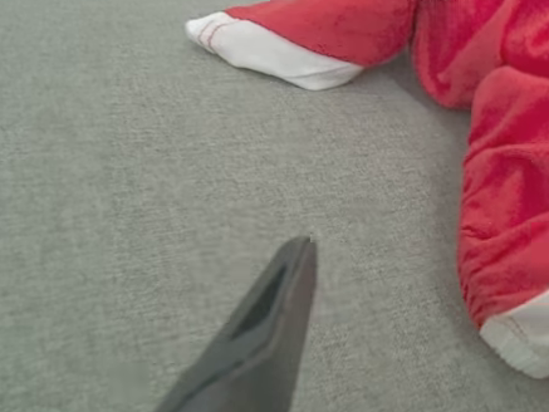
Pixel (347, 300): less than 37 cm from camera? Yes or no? Yes
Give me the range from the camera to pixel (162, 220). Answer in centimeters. 20.4 cm
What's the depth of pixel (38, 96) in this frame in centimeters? 25.2 cm
